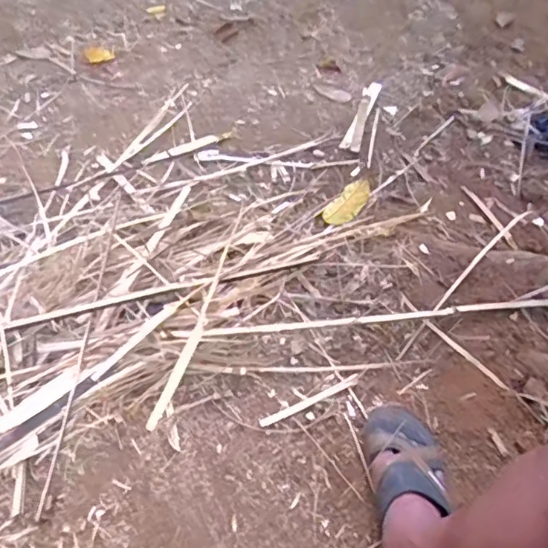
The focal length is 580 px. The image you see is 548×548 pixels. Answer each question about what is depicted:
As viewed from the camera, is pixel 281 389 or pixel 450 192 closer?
pixel 281 389

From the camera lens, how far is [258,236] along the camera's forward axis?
3.589ft

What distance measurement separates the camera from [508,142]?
143.5 centimetres

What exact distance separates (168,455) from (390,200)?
28.31 inches

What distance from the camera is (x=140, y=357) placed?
2.885 feet

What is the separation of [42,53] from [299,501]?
1222 mm

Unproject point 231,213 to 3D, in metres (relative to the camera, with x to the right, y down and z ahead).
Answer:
(-0.080, -0.113, 1.086)

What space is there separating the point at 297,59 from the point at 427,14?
20.26 inches

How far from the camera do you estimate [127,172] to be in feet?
3.787

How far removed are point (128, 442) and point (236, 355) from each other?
0.208 m

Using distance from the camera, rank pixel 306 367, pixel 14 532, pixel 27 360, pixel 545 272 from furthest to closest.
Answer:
pixel 545 272 > pixel 306 367 > pixel 27 360 > pixel 14 532

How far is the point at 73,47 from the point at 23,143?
367 mm

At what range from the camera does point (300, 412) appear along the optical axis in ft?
2.961

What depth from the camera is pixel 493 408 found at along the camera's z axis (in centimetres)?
92.6

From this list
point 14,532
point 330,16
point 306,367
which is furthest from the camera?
point 330,16

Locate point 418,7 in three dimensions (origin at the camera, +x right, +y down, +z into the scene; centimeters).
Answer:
(44.0, -81.4, 176.5)

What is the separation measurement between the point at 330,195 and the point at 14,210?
0.630m

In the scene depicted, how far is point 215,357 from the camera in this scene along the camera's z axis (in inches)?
35.62

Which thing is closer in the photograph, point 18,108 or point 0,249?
point 0,249

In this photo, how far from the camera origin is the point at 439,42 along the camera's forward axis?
1613 millimetres

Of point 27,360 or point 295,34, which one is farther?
point 295,34

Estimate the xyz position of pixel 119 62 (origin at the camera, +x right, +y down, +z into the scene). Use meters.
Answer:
(-0.386, -0.529, 1.444)

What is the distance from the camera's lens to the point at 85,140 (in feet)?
4.074
